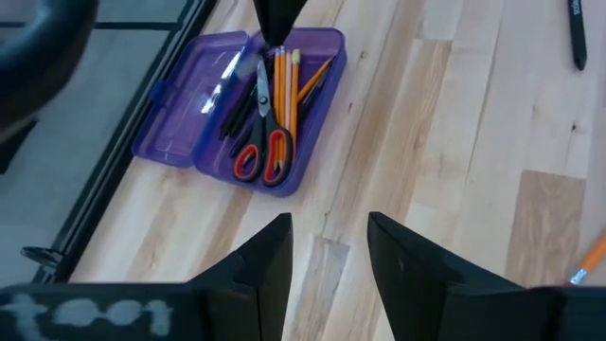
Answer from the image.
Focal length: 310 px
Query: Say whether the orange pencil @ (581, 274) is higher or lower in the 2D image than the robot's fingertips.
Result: lower
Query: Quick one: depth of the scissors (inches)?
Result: 13.9 inches
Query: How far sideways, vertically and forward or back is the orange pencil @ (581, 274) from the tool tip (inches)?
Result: 8.0 inches right, 3.8 inches down, 3.9 inches forward
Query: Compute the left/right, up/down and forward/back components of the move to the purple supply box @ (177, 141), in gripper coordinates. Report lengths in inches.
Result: 7.6 inches left, 2.0 inches down, 13.0 inches forward
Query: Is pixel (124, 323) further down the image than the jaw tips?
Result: yes
